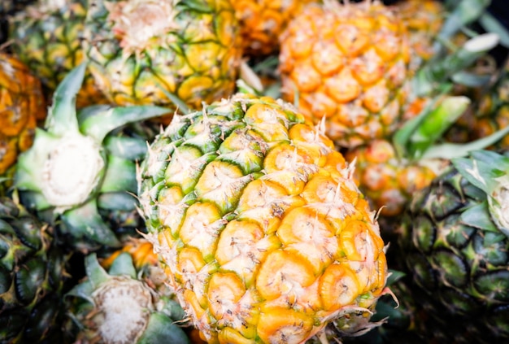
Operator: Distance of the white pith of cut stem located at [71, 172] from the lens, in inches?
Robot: 14.4 in from the camera.
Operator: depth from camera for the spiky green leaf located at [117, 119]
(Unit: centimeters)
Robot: That's 36.5 cm.
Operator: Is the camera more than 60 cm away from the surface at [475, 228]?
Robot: No
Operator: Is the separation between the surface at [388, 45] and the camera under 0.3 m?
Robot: No
